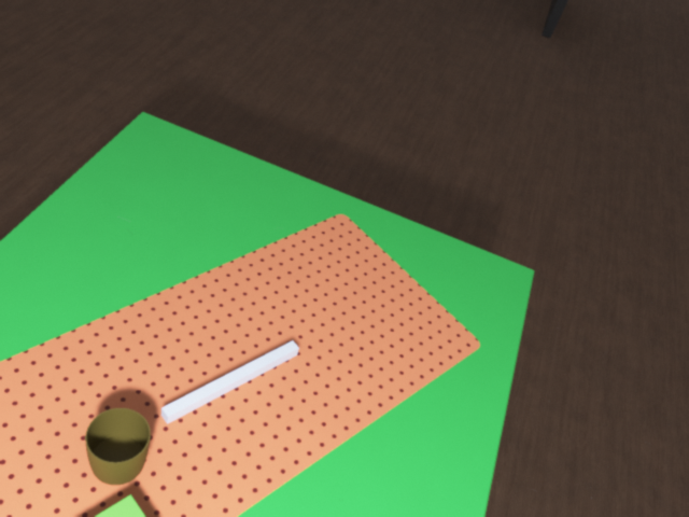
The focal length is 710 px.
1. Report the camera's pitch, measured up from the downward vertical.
46°
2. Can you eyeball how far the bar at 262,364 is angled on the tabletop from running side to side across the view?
40°
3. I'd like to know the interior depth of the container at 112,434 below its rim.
4 centimeters
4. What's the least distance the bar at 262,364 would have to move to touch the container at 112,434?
3 centimeters
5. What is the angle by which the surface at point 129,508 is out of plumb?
90°
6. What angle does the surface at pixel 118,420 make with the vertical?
3°
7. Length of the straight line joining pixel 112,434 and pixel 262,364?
17 centimeters
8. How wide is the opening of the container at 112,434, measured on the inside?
5 centimeters
